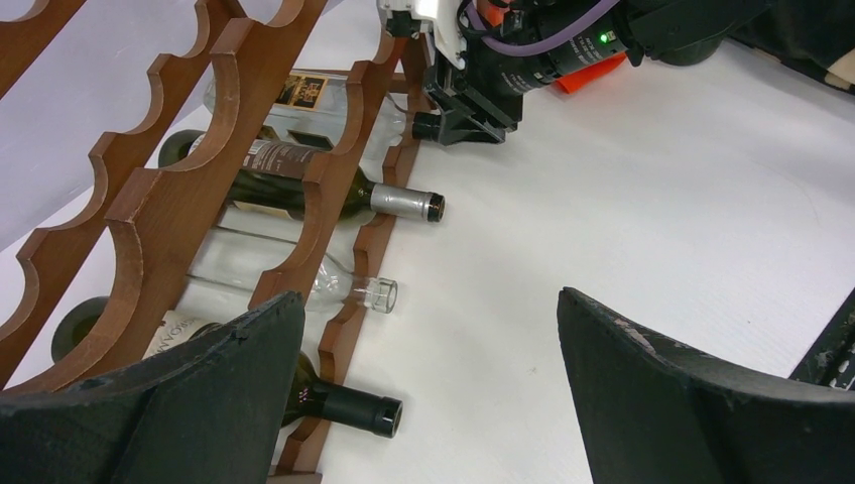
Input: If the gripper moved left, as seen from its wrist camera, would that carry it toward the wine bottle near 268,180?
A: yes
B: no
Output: A: yes
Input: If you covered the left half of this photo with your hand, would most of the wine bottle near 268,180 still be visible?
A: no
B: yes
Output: A: no
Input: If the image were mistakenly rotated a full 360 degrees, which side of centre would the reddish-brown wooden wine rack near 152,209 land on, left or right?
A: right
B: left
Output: B: left
